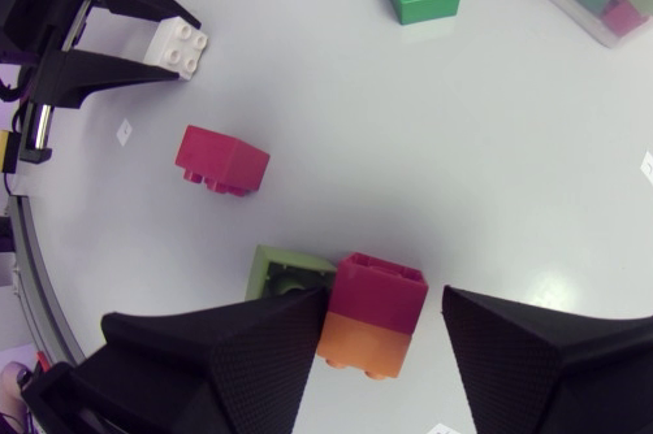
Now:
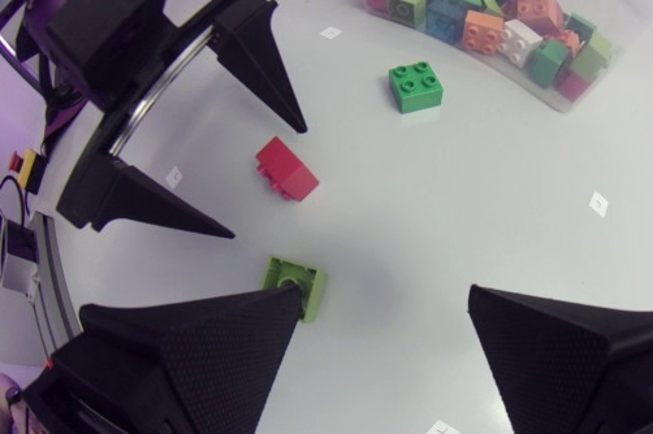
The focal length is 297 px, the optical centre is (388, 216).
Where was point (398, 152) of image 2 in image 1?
[396, 77]
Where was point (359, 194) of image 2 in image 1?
[341, 136]
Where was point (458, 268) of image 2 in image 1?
[477, 244]
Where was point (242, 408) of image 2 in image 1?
on the gripper
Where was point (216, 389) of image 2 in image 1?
on the gripper
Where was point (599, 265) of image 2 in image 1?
[641, 246]
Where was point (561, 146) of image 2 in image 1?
[609, 87]
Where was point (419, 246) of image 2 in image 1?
[424, 211]
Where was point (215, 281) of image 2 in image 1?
[171, 258]
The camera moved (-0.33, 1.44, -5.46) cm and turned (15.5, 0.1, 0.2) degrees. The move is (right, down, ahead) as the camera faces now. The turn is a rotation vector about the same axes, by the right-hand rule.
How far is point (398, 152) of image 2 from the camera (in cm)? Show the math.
Match in image 1: (396, 77)
Lens distortion: too large to triangulate
Depth by eye ≈ 20.1 cm
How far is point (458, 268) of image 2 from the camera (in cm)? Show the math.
Match in image 1: (477, 244)
Lens distortion: small
With the camera's turn undone = (477, 244) rotated by (-15.5, -0.1, -0.2) degrees = (482, 329)
Parallax in y = 329 - 268 = 61 px
Pixels from centre = 329 - 216 = 113 px
Depth = (focal length × move down - pixels from centre × move ahead) / parallax = (297 × 1.44 - 113 × (-5.46)) / 61 = (427.68 - (-616.98)) / 61 = 1044.66 / 61 = 17.1 cm
